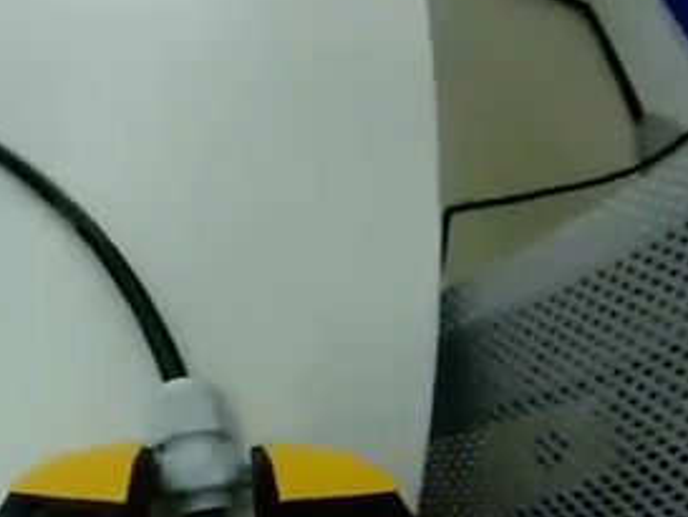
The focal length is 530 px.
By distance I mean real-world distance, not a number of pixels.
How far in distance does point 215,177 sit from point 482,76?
1.580 m

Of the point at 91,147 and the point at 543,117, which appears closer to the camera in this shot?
the point at 91,147

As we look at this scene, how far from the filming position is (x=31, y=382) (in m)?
0.119

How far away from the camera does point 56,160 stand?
0.154 meters

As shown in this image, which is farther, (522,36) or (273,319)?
(522,36)

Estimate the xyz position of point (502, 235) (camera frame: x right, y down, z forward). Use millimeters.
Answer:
(396, -48, 1282)

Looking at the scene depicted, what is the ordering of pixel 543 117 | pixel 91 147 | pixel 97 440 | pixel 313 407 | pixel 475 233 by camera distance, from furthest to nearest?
pixel 543 117, pixel 475 233, pixel 91 147, pixel 313 407, pixel 97 440

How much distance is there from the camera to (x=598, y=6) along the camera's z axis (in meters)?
1.891

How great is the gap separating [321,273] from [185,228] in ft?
0.143

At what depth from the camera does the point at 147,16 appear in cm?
20.4

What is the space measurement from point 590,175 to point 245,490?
5.277 feet

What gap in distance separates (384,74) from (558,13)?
2.232m

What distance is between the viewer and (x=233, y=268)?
15.4 centimetres

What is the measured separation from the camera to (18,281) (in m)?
0.131

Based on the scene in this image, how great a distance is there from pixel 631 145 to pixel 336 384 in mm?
1881

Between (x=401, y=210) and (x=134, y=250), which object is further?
(x=401, y=210)

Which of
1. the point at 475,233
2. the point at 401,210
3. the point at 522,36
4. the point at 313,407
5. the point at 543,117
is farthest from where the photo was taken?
the point at 522,36

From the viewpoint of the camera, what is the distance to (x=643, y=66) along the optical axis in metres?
1.690

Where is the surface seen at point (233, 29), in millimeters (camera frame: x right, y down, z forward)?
(-45, -99, 213)

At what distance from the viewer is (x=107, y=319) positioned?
0.134 metres

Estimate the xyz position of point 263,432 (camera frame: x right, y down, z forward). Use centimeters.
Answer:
(-1.9, 4.5, 13.3)

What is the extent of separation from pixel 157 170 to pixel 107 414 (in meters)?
0.082

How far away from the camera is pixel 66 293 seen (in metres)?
0.134
